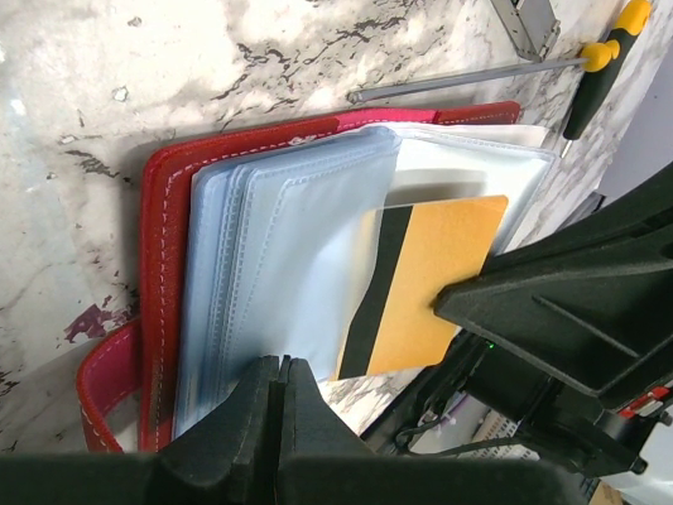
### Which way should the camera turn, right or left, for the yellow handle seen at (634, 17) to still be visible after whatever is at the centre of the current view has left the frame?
Right.

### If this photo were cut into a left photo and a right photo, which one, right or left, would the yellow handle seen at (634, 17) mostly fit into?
Right.

